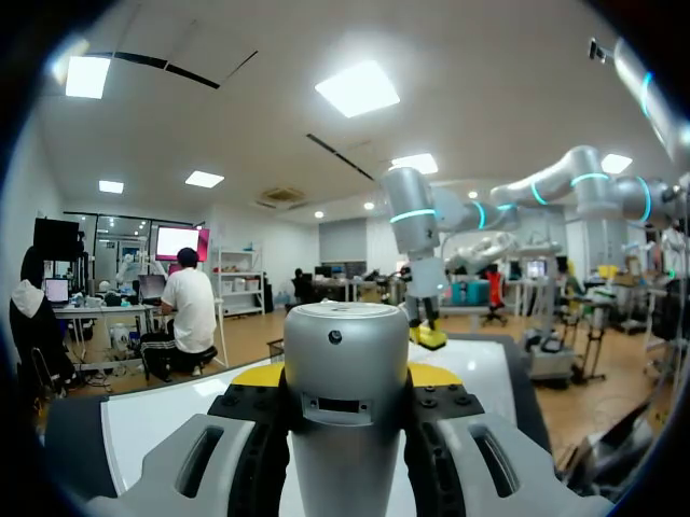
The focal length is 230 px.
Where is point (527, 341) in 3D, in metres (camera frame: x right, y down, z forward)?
(1.807, 0.771, 1.723)

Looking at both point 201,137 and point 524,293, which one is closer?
point 201,137

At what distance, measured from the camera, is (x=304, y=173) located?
3.53m

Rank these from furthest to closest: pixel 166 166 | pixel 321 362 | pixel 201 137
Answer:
pixel 166 166 → pixel 201 137 → pixel 321 362

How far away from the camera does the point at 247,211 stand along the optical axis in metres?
5.00

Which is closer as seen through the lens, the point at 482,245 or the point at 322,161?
the point at 482,245

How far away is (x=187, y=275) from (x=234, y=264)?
367.2cm

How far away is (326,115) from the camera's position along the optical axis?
2055 millimetres

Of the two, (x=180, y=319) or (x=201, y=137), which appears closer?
(x=180, y=319)

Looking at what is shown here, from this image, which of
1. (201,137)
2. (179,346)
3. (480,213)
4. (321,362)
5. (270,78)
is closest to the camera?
(321,362)

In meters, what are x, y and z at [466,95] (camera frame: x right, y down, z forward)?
(1.123, -1.669, 1.539)

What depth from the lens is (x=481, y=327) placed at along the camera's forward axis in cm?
322.1

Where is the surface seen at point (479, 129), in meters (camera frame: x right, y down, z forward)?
(1.547, -1.651, 2.067)

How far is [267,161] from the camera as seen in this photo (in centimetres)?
296.8

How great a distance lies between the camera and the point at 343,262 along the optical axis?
5964 mm

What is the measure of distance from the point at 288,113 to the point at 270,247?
3937 mm

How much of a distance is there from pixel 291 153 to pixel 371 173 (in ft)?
4.62

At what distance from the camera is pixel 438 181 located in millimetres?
3751

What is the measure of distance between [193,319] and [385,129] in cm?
270.8

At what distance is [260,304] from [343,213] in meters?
3.03

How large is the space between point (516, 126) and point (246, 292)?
555.7 cm

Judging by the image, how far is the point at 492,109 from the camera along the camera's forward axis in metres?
1.63

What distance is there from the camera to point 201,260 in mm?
2062
